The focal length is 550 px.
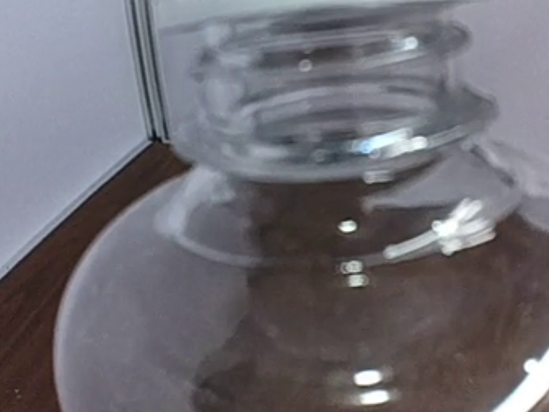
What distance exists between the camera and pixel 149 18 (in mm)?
809

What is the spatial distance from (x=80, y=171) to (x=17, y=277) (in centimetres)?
20.3

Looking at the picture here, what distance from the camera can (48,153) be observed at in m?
0.707

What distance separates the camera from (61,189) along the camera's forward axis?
73.7 cm

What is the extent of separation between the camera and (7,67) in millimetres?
614

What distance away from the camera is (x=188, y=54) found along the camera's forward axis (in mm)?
826

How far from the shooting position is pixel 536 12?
572mm

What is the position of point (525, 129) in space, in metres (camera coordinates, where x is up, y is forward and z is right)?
(0.100, 0.663, 0.329)

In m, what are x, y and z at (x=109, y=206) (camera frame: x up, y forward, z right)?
(-0.002, 0.731, -0.226)

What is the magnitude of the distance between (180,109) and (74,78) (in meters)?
0.212

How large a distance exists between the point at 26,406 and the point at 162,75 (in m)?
0.563

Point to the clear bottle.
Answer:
(355,318)

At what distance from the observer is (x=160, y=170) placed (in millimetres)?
799

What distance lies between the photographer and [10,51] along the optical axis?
61.2cm
